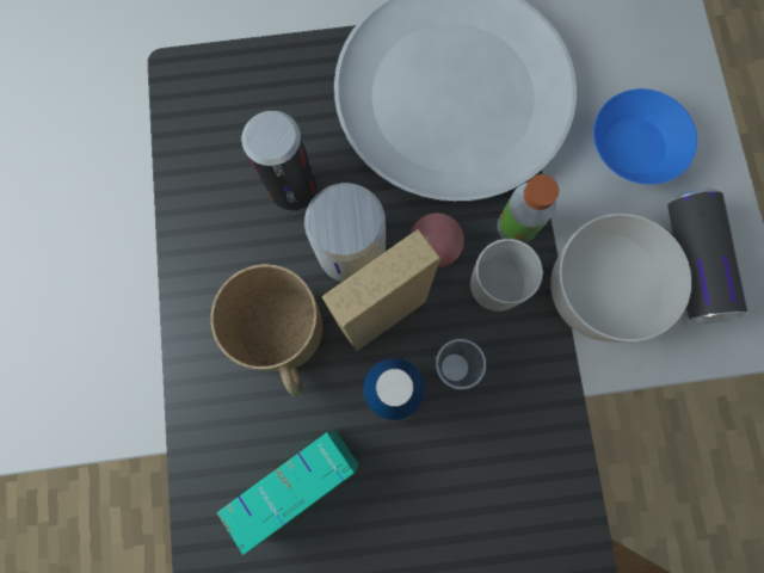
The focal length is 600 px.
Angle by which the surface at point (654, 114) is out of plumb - 42°
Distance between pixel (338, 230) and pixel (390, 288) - 12 centimetres
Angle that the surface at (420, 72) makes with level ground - 0°
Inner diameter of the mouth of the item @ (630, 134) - 11 centimetres
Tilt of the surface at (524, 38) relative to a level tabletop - 25°
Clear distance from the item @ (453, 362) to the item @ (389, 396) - 2 centimetres
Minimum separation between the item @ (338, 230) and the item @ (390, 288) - 3 centimetres
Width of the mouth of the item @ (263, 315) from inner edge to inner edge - 9 centimetres
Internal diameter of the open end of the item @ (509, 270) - 6 centimetres
